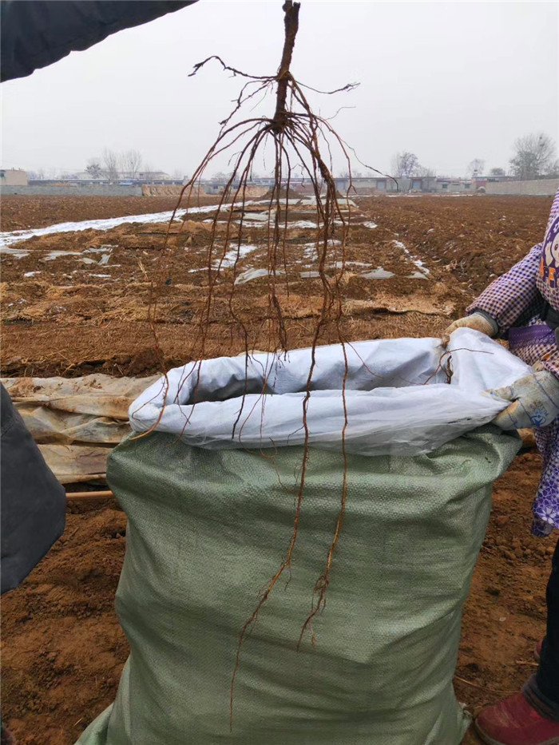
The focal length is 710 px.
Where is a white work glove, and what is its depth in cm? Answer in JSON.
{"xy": [471, 323], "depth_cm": 142.2}
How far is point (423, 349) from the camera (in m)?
1.445
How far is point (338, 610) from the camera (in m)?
1.157
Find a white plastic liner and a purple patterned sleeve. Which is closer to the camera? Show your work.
White plastic liner: at (371, 396), depth ≈ 118.7 cm
Purple patterned sleeve: at (513, 293), depth ≈ 139.6 cm
Comparison: 118.7 < 139.6
Closer: white plastic liner
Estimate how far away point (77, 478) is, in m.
1.936
